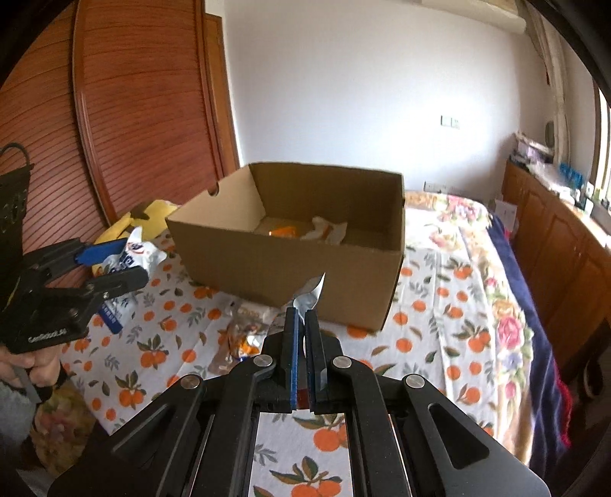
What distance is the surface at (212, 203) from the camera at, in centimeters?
37.1 cm
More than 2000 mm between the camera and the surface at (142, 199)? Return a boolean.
False
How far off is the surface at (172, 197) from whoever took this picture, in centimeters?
93.3 cm
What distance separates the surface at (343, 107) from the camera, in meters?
1.636 m
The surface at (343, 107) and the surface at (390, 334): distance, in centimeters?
190.1 cm
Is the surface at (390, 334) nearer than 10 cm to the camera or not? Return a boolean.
False
